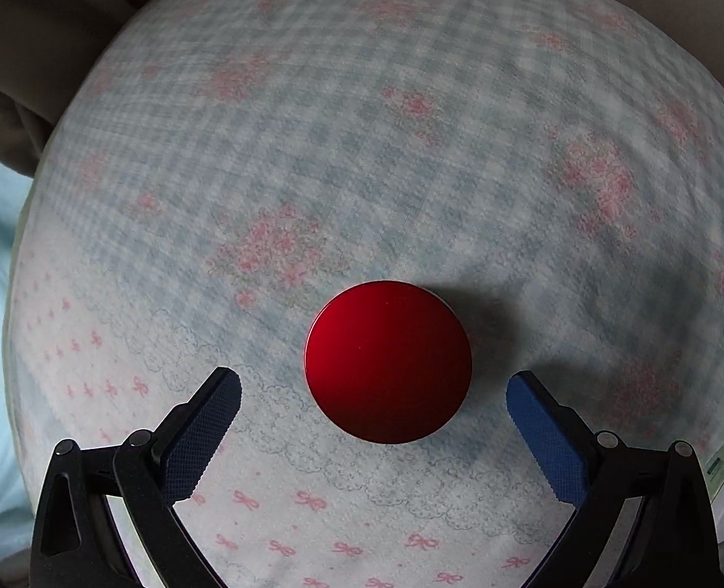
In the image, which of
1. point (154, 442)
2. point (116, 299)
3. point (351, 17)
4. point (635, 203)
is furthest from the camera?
point (116, 299)

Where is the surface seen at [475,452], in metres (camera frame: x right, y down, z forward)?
(0.047, 0.067, 0.116)

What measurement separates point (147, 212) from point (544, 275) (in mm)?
204

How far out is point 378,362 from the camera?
8.8cm

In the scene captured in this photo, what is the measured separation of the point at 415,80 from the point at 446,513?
0.200m

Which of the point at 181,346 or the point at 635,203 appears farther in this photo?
the point at 181,346

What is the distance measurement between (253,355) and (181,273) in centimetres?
5.7

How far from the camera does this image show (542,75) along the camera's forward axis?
108 mm

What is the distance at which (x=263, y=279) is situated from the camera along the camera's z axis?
0.436ft

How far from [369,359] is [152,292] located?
0.130m

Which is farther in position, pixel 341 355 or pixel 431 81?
pixel 431 81

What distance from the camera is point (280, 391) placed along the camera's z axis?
13.1 centimetres

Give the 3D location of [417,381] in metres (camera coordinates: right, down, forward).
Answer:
(0.015, 0.025, 0.087)

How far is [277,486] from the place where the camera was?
0.427 feet

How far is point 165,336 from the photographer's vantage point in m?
0.143

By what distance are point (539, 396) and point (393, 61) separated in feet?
0.514

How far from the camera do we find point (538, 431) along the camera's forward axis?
0.265 feet

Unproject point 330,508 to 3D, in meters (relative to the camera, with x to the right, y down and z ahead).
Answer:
(-0.016, 0.102, 0.126)

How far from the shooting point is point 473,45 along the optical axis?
0.116m

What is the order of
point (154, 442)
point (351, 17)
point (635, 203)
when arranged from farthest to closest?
point (351, 17)
point (635, 203)
point (154, 442)

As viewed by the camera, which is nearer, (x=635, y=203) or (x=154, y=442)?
(x=154, y=442)

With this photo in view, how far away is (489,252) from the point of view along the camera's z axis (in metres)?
0.115

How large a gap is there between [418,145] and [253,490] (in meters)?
0.179
